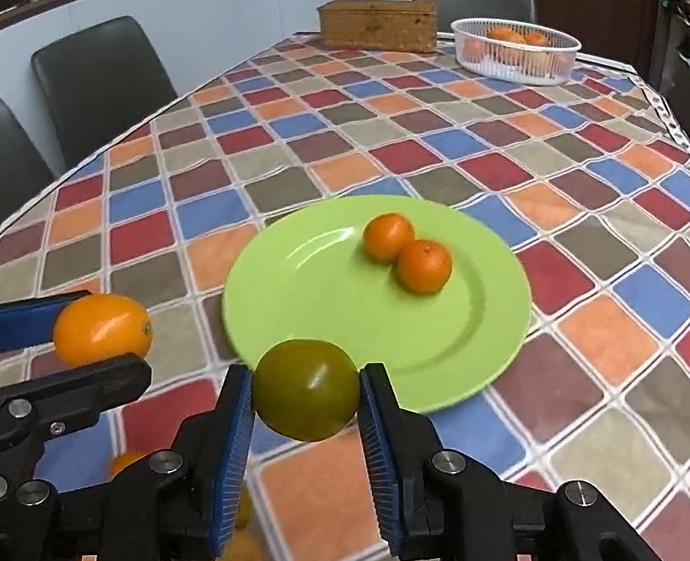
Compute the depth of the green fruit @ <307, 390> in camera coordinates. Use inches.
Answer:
It's 4 in away.
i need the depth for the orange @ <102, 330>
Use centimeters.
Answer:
That's 13 cm.
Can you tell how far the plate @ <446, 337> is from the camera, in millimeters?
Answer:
The depth is 300 mm.
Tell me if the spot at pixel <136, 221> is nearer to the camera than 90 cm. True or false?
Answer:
True
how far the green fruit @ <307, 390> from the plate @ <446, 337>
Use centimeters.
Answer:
Just about 21 cm.
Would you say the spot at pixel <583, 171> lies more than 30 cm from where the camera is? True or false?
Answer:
True
